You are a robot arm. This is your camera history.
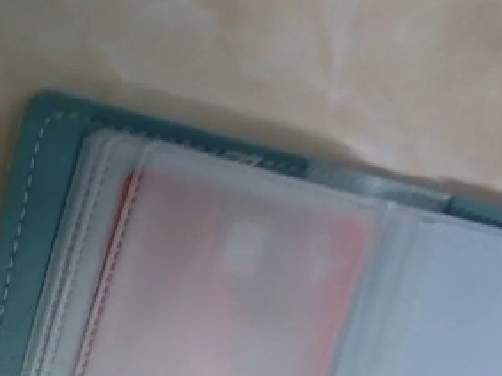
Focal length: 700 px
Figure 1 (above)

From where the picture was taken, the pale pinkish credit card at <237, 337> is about 14.0cm away.
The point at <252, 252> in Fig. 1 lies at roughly 14.2cm from the camera.
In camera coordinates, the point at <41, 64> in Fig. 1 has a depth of 12.3cm.
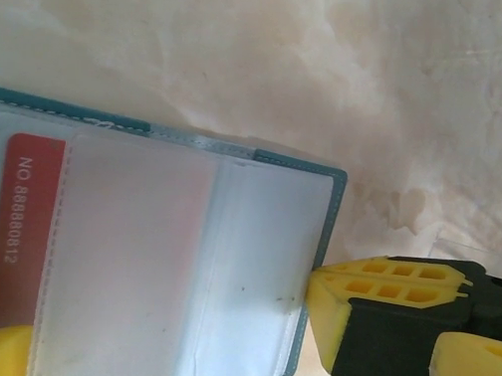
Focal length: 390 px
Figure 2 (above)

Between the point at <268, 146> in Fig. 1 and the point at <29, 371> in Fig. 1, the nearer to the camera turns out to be the point at <29, 371> in Fig. 1.
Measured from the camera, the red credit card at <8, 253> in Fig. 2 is 9.7cm away.
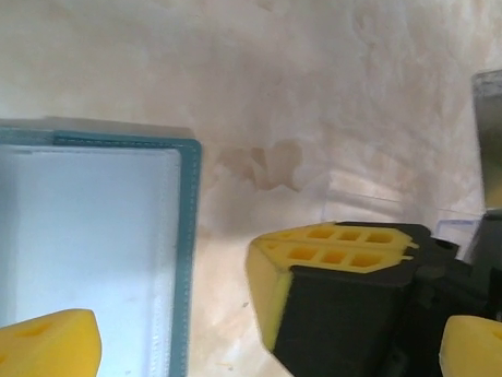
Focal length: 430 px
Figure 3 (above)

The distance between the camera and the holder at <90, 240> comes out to 14.4cm.
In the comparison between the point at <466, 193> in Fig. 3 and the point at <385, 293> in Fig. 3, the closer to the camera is the point at <385, 293> in Fig. 3.
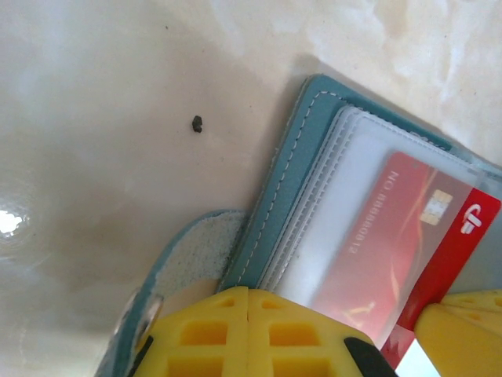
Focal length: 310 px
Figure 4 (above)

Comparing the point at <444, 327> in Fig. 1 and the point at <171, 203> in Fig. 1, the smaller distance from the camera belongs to the point at <171, 203> in Fig. 1.
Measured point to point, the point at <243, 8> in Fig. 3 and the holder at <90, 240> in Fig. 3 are 11.6cm apart.
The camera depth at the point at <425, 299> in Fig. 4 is 11.0cm.
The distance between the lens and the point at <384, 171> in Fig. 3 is 30.6cm.
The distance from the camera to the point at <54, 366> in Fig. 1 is 12.7cm.
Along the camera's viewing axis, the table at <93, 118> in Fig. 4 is 6.9cm out.
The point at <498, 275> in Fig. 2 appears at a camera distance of 36.1cm.
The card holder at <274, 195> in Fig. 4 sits 8.4cm from the camera.
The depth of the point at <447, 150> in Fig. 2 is 24.8cm.
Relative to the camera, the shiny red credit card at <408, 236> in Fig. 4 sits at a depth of 9.8cm.
